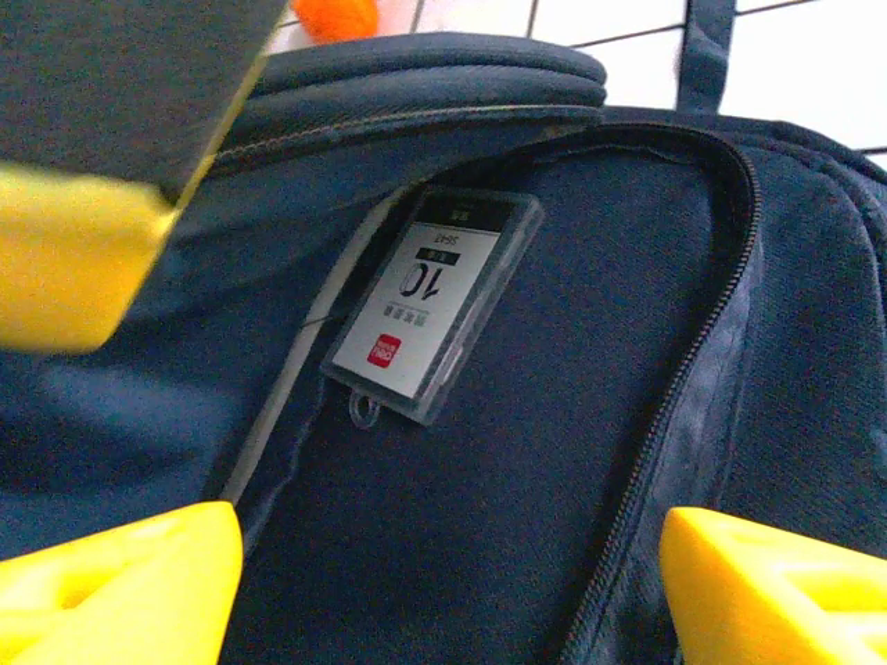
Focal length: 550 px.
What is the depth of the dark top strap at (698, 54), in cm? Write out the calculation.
Real span ≈ 2.4 cm
Edges: (682, 52), (727, 58)
Span in pixels = √((727 - 682)² + (58 - 52)²) = 45 px
Distance = focal length × real span / span in pixels = 550 × 2.4 / 45 = 29.3 cm
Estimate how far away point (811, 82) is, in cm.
27.4
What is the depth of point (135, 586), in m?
0.06
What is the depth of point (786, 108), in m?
0.28
